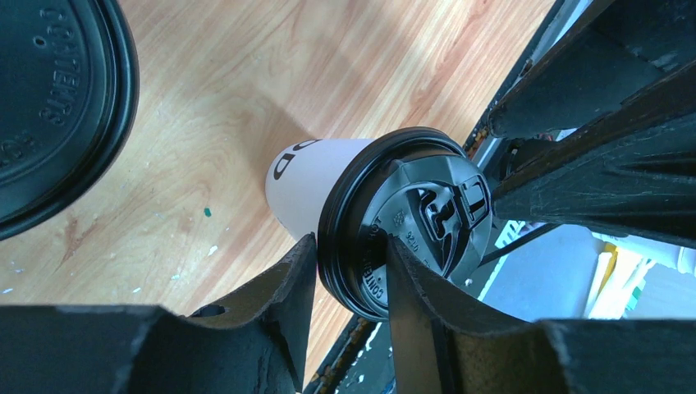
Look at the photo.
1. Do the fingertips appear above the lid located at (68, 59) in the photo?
No
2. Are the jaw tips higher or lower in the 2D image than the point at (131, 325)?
Higher
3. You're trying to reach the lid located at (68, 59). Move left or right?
Left
